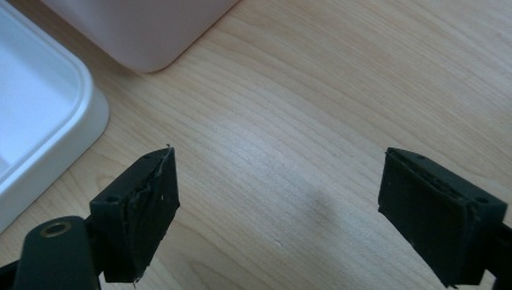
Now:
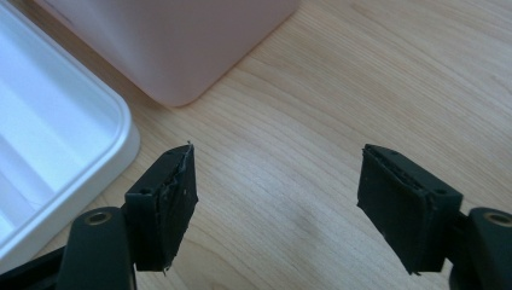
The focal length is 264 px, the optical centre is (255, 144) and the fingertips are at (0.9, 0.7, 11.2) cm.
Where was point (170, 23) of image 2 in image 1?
out of view
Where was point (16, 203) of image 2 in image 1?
out of view
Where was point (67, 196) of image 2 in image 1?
[22, 172]
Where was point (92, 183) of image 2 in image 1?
[51, 157]
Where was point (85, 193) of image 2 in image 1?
[45, 170]
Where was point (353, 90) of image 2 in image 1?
[344, 51]
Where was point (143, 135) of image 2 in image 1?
[112, 105]
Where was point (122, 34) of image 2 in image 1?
out of view
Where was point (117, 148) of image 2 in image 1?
[76, 119]
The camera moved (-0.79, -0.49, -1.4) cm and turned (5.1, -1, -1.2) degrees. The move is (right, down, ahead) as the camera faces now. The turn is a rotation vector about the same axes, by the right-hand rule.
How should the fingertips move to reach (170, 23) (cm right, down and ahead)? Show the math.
Match in image 1: out of view, so can't triangulate
Depth ≈ 12.1 cm
Right of the camera = (x − centre x) × depth ÷ focal length = (170 − 255) × 12.1 ÷ 264 = -3.9 cm
Down from the camera = (y − centre y) × depth ÷ focal length = (23 − 144) × 12.1 ÷ 264 = -5.5 cm
From the fingertips = (right, down, depth) − fingertips = (-3.9, -5.5, 12.1) − (0.9, 0.7, 11.2) = (-4.8, -6.2, 0.9) cm
Between the fingers? no
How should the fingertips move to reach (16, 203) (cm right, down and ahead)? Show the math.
Match in image 1: out of view, so can't triangulate
Depth ≈ 15.3 cm
Right of the camera ≈ -14.0 cm
Down from the camera ≈ 3.5 cm
From the fingertips = (right, down, depth) − fingertips = (-14.0, 3.5, 15.3) − (0.9, 0.7, 11.2) = (-14.9, 2.8, 4.1) cm
Between the fingers? no
